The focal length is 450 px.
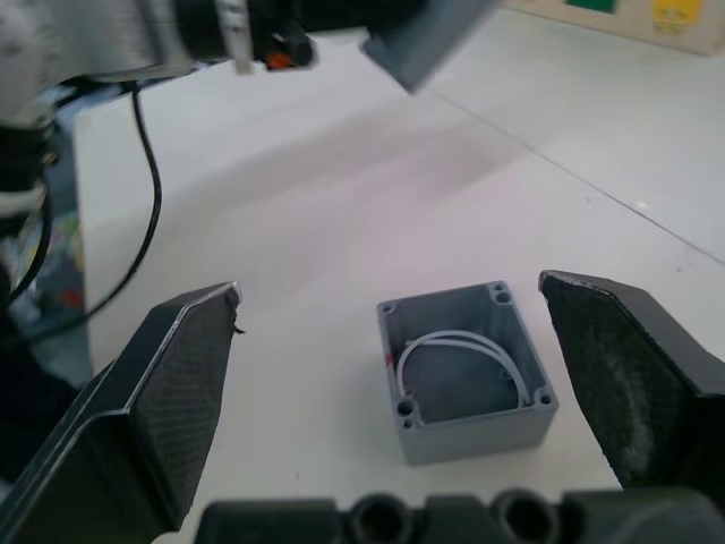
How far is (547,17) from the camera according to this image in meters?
0.580

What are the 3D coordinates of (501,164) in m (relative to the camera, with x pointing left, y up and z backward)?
(-0.115, 0.087, -0.376)

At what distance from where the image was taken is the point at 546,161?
0.370 m

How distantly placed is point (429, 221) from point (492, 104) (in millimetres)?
187

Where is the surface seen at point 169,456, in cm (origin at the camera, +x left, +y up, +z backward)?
(2.9, -2.8, -6.6)

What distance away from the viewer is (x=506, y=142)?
15.67 inches

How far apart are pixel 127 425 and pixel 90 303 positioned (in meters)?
0.336

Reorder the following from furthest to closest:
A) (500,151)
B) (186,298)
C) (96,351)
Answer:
(500,151) > (96,351) > (186,298)

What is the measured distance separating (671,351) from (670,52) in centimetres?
53.2

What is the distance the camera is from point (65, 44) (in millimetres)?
226

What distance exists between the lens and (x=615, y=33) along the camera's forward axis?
0.521m

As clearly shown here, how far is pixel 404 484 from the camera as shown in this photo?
0.690 ft

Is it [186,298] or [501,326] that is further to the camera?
[501,326]

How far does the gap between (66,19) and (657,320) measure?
0.280 m

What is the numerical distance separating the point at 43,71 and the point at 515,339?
27.6 centimetres

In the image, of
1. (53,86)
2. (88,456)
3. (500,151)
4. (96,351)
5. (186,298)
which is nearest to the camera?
(88,456)

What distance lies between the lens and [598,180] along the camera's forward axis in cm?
34.1

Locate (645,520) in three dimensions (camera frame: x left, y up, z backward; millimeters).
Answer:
(-28, -25, -44)

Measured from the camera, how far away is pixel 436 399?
0.231 metres

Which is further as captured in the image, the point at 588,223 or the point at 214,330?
the point at 588,223

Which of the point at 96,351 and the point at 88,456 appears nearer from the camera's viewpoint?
the point at 88,456

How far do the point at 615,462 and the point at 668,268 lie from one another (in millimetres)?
248

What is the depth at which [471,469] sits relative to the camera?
209 millimetres
